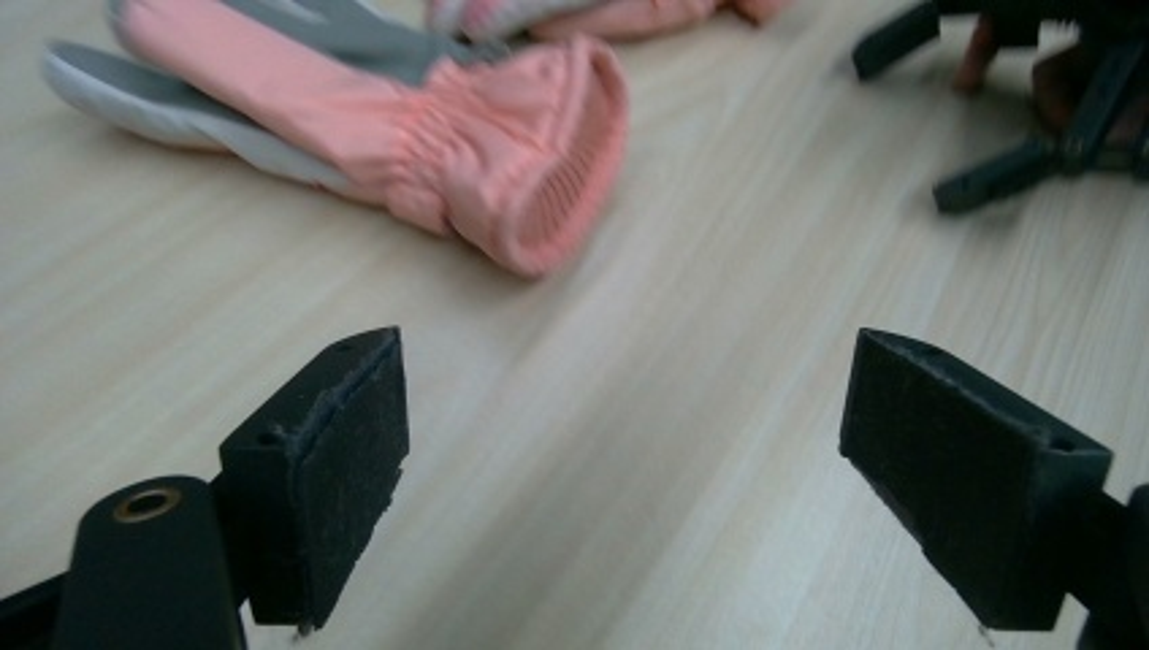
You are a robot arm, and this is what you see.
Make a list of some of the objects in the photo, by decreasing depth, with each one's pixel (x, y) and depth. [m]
1. black plastic stand: [1120, 39], 0.240 m
2. pink and gray glove: [518, 158], 0.187 m
3. black plastic stand: [302, 488], 0.079 m

